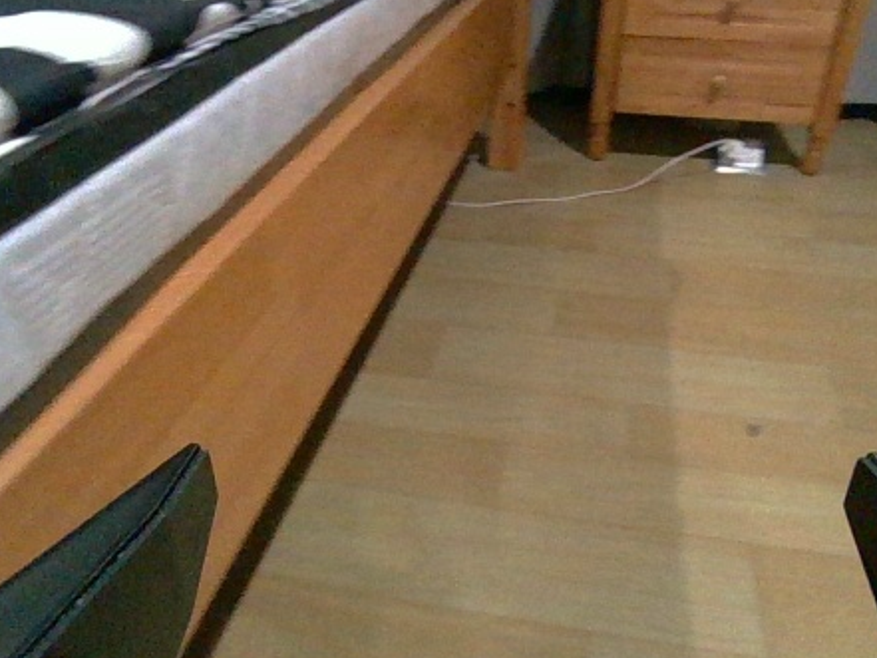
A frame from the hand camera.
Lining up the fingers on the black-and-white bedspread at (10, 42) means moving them 20 cm left and 0 cm up.
